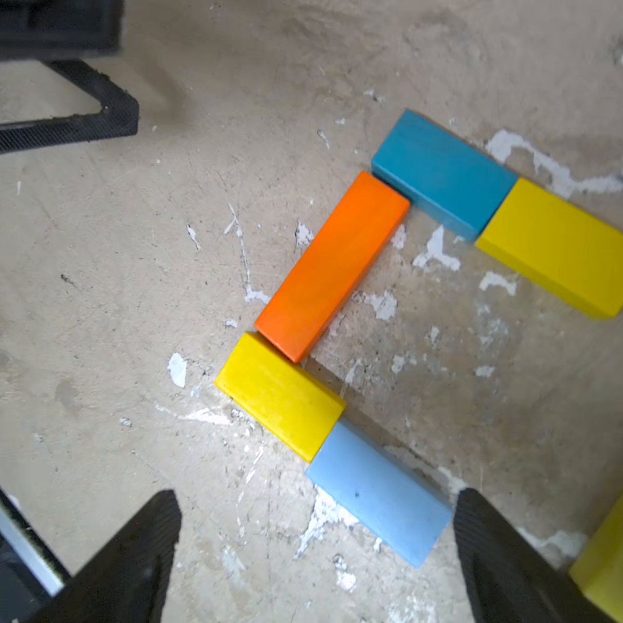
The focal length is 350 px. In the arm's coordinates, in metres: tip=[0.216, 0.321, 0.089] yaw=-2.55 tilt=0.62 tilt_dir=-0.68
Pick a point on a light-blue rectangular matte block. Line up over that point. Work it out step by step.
Light-blue rectangular matte block: at (378, 490)
Spot straight below the gripper: (345, 449)
Gap right in the image ≈ 0.015 m
Gap up in the image ≈ -0.016 m
Image right, in the arm's axes = (cos(yaw), sin(yaw)) = (cos(-2.55), sin(-2.55)) = (-0.830, -0.558)
Image up, in the arm's axes = (-sin(yaw), cos(yaw)) = (0.558, -0.830)
Move = gap right × image right + gap up × image up = 0.015 × (-0.830, -0.558) + (-0.016) × (0.558, -0.830) = (-0.021, 0.005) m
Goal = tip + move = (0.216, 0.321) + (-0.021, 0.005) = (0.195, 0.326) m
Length of the move = √((-0.021)² + 0.005²) = 0.022 m
Lined up before the move (within 0.02 m)? 0.022 ≥ 0.02, so no
